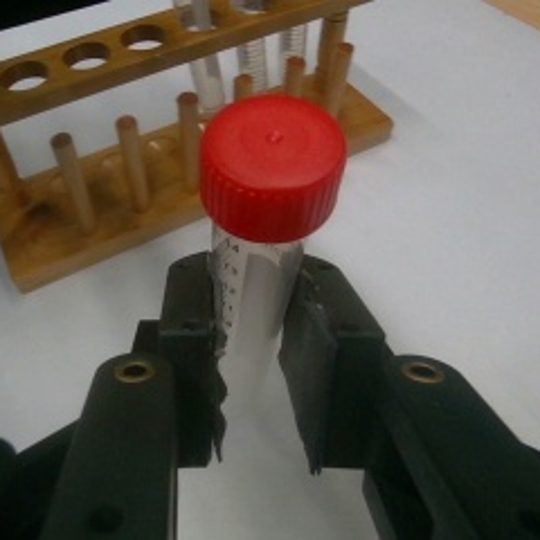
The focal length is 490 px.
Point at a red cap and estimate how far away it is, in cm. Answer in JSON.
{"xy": [273, 151], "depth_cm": 5.6}
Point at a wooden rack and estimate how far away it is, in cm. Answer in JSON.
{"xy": [75, 212], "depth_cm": 24.3}
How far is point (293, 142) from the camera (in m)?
0.056
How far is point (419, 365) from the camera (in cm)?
7.3
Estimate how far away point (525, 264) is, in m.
0.251
